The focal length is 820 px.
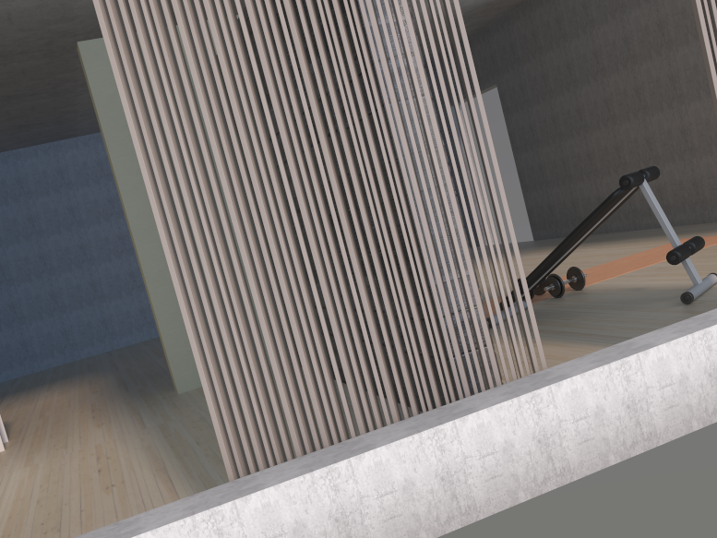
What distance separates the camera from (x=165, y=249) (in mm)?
2321

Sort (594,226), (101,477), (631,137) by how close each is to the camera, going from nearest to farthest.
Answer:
(101,477) → (594,226) → (631,137)

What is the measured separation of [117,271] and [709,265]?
7646mm

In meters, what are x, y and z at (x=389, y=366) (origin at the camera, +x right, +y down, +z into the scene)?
(0.15, 0.46, 3.82)

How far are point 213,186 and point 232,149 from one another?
5.3 inches

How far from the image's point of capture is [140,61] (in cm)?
232

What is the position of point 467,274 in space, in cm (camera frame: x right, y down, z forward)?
(42, 2, 319)

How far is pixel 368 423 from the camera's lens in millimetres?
2504

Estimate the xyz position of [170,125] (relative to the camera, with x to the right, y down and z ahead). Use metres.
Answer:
(-0.54, -0.41, 2.35)

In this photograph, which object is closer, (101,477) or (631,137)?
(101,477)

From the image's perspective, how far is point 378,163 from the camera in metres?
2.54

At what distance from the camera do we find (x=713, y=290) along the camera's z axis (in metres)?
4.54

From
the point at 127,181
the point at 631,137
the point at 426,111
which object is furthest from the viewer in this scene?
the point at 631,137

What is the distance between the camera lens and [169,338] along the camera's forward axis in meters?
5.78

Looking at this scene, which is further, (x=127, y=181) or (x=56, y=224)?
(x=56, y=224)

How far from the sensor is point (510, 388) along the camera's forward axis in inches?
101

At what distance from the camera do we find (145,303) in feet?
35.5

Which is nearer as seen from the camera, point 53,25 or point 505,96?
point 53,25

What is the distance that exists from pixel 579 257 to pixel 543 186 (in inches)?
105

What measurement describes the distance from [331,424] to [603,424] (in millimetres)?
847

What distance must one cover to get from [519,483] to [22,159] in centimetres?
947

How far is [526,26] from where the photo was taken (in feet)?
31.2

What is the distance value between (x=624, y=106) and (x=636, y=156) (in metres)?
0.52
